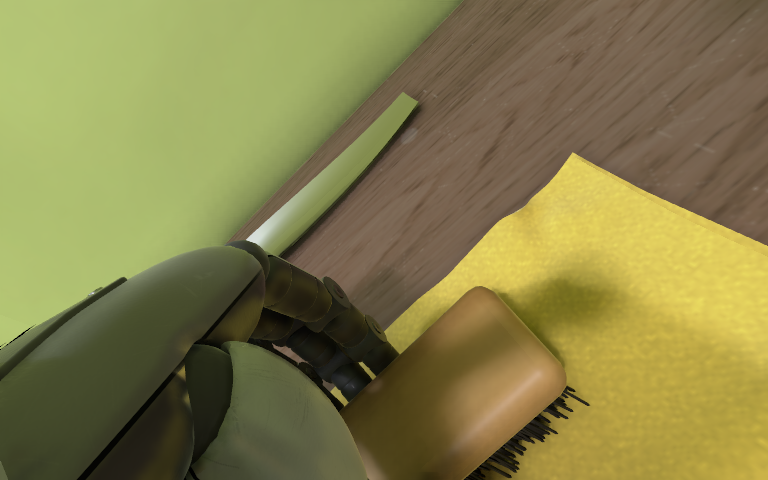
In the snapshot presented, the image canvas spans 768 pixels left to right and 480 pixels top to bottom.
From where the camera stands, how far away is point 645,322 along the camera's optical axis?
0.14 m

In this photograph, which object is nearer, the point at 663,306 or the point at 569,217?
the point at 663,306

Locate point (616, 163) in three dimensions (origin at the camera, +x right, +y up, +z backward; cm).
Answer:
(9.1, 3.0, -18.1)

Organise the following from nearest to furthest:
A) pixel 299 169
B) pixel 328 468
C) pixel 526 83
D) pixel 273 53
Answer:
pixel 328 468
pixel 526 83
pixel 273 53
pixel 299 169

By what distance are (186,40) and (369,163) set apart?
139mm

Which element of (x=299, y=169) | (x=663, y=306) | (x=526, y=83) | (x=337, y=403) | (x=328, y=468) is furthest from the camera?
(x=299, y=169)

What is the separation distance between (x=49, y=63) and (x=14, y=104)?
0.03 meters

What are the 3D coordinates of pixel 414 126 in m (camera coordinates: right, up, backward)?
(0.019, 0.070, -0.286)

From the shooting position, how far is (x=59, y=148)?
30.1 centimetres

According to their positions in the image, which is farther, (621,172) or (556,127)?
(556,127)

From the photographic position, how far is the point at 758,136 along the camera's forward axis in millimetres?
152

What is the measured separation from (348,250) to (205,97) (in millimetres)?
153

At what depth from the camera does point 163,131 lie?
0.32 meters

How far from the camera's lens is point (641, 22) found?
0.695 feet

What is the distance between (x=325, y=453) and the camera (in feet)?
0.25

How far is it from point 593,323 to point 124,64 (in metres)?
0.30

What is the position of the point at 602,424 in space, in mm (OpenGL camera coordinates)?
(64, -54, -135)

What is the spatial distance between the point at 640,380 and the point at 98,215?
1.138ft

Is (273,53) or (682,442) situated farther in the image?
(273,53)

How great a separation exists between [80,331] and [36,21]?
0.29 m

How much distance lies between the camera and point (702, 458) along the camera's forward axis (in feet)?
0.36

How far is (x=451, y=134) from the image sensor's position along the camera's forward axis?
25.8 cm

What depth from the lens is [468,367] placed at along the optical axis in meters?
0.13
